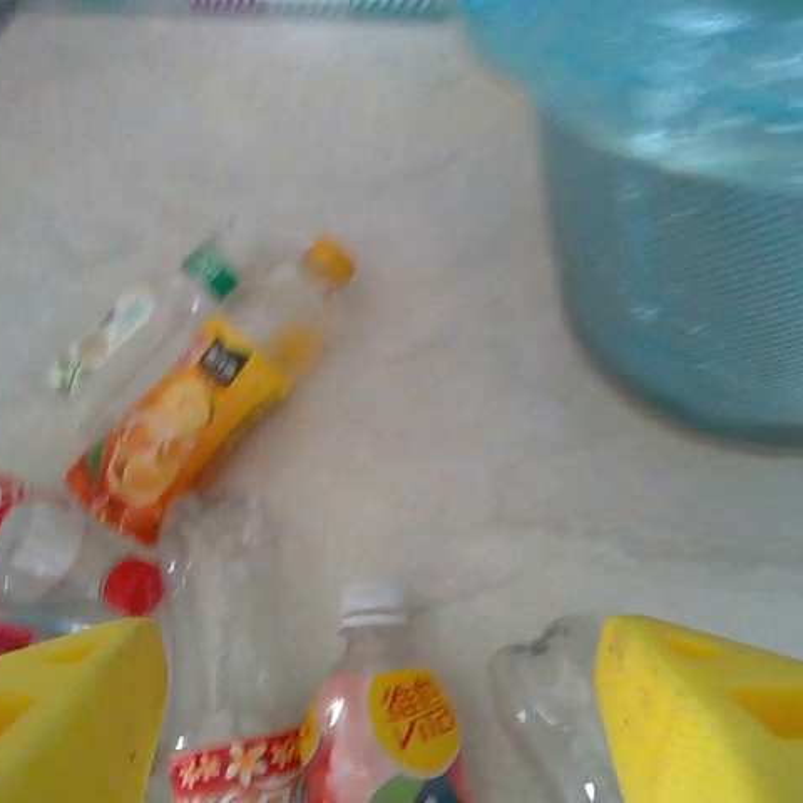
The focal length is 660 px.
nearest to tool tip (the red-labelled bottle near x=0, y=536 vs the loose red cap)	loose red cap
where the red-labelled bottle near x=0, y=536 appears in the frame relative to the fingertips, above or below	above
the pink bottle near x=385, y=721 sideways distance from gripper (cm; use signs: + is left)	-0.5
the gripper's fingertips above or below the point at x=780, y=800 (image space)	above
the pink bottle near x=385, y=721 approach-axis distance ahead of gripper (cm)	10.8
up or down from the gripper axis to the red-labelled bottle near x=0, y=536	down
